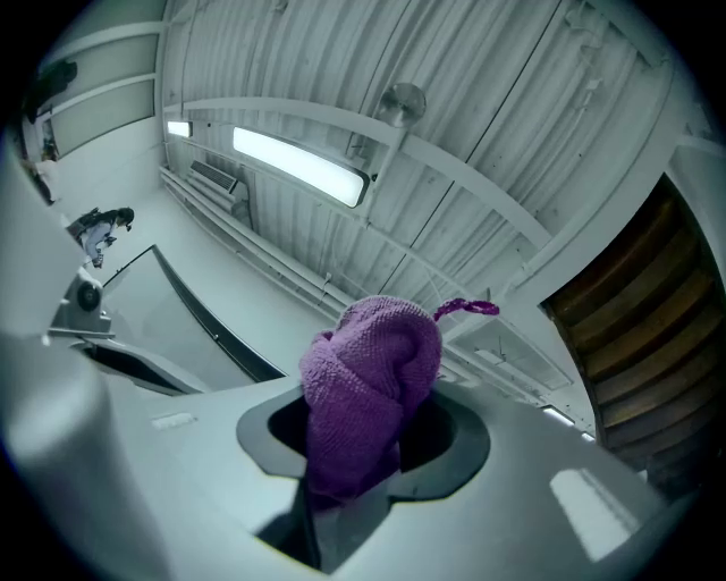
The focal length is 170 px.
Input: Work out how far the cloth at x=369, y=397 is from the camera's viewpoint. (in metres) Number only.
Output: 0.054
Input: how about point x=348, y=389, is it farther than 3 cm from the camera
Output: Yes
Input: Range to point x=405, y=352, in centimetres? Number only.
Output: 6.1
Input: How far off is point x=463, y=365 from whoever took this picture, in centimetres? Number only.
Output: 141.2
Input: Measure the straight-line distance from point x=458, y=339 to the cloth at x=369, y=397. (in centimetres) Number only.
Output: 160.0
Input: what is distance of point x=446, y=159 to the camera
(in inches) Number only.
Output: 26.2
